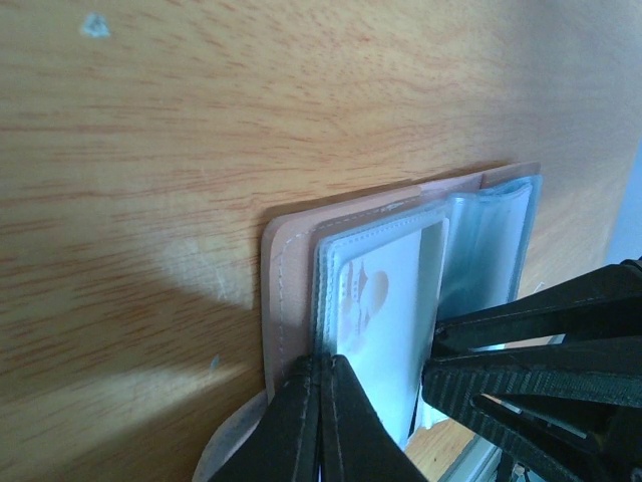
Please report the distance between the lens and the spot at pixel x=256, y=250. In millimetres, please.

about 81 mm

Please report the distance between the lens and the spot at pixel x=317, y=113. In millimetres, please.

about 84 mm

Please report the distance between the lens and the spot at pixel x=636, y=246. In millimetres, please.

about 554 mm

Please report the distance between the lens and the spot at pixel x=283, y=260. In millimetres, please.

about 83 mm

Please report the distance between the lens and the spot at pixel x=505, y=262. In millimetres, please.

about 170 mm

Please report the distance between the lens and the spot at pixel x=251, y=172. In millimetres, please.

about 75 mm

